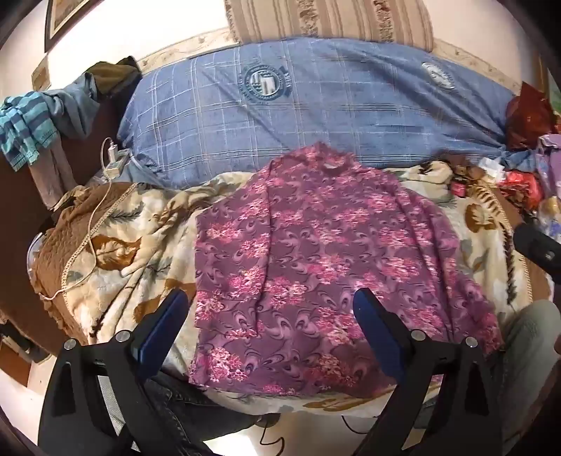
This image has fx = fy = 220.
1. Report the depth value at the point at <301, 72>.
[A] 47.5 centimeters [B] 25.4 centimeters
A
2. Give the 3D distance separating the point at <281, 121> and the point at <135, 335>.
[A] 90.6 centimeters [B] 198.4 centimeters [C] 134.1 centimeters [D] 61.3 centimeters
D
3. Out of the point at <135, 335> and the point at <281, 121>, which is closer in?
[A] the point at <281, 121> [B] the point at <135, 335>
B
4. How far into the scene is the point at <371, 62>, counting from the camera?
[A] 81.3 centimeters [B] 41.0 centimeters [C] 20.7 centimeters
B
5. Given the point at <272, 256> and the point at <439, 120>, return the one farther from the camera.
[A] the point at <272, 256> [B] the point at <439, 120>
B
